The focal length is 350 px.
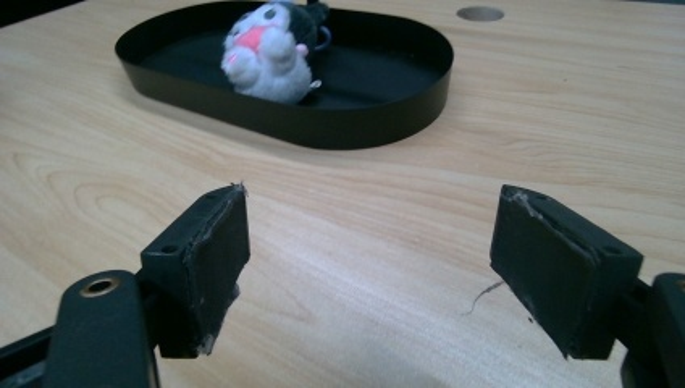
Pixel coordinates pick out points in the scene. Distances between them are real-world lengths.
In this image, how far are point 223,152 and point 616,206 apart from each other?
8.81 inches

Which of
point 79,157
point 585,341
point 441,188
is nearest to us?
point 585,341

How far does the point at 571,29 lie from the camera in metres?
0.34

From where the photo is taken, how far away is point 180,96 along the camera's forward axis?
0.26 metres

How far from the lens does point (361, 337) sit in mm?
136

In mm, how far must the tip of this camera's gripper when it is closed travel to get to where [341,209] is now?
74

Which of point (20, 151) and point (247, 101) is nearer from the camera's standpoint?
point (247, 101)

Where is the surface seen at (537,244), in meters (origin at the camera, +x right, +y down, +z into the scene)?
(0.045, 0.012, 0.080)

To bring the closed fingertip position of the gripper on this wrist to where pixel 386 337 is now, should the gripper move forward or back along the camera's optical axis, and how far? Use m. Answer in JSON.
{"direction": "forward", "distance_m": 0.023}

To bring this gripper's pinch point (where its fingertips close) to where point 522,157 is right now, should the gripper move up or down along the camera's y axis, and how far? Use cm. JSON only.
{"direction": "up", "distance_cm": 2.8}

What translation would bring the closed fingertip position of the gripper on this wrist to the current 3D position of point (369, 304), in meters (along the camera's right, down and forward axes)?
(0.002, 0.040, 0.033)

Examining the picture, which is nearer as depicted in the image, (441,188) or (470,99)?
(441,188)

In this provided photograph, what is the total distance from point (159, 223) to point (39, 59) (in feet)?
1.08

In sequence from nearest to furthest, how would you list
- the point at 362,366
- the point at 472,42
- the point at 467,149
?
the point at 362,366 < the point at 467,149 < the point at 472,42

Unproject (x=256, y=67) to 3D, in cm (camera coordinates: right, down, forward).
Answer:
(-5.4, -8.0, 22.3)

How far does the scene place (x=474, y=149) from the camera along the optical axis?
21.4 centimetres

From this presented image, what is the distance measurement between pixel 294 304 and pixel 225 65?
0.16 metres

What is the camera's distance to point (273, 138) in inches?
9.27

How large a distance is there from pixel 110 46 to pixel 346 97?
300 mm

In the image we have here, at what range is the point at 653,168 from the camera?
0.19 metres

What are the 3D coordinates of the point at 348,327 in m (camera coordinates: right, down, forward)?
(0.003, 0.053, 0.140)

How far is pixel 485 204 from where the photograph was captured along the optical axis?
0.596 feet

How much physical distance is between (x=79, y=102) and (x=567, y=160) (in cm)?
36.7

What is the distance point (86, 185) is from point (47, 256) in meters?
0.05

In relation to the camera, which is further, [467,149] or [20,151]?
[20,151]

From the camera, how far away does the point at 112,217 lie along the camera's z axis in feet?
0.63

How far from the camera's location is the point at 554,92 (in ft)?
0.84
